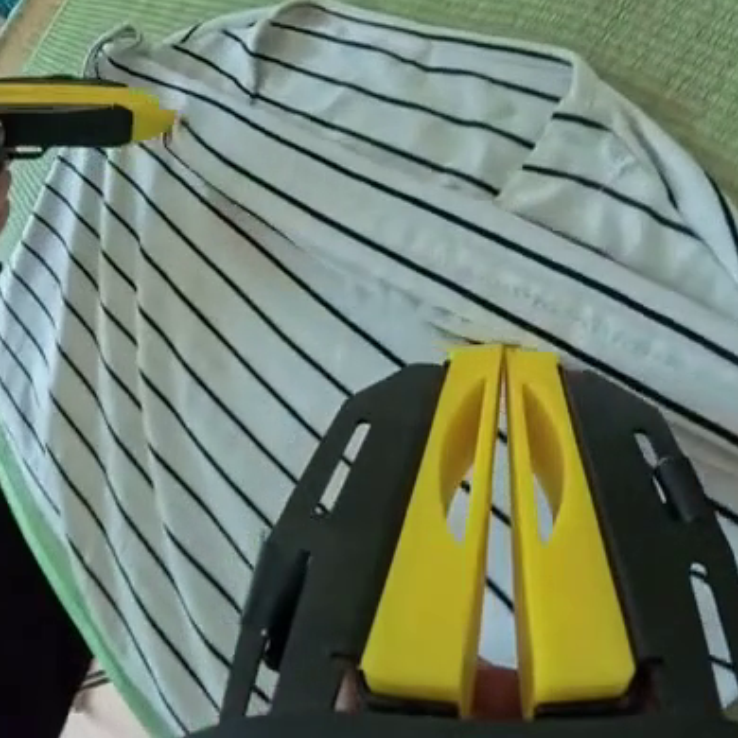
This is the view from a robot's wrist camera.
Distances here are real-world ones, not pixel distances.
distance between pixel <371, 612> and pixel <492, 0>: 10.5 inches
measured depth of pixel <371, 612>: 2.6 inches
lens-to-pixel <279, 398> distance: 9.3 inches
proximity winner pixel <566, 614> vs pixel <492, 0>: pixel <566, 614>
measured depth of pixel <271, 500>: 9.2 inches
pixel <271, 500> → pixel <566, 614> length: 7.4 inches
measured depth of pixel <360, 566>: 2.9 inches
